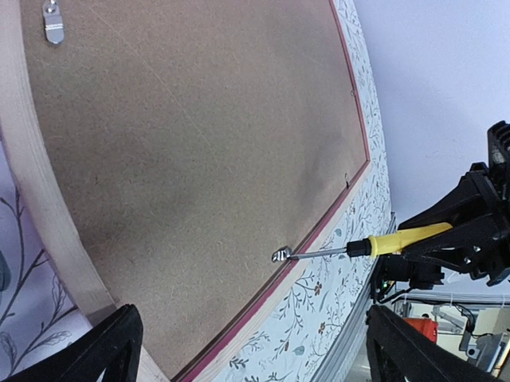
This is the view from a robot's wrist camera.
If the image is split into two equal columns numbered 0 and 1 from the left, which holds the screwdriver located at (398, 239), column 0 or column 1?

Column 1.

If the screwdriver located at (398, 239) were slid sideways to the nearer side edge of the photo, which edge would it reach, left or right?

Right.

